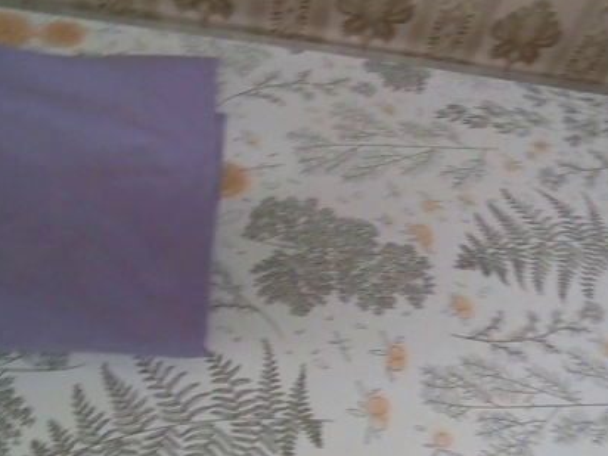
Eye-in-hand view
Please compute the straight-line distance between the folded purple t-shirt @ <37, 189> and the spot at <37, 441>.
[A] 3.1 inches [B] 5.7 inches [C] 0.9 inches [D] 1.7 inches
[B] 5.7 inches
depth from camera for the spot at <24, 372>
[A] 5.6 inches [B] 1.2 inches [C] 2.6 inches [D] 12.3 inches
[D] 12.3 inches
I need to know which is nearer the camera, the folded purple t-shirt @ <37, 189> or the spot at <582, 9>.
[A] the spot at <582, 9> [B] the folded purple t-shirt @ <37, 189>
[B] the folded purple t-shirt @ <37, 189>
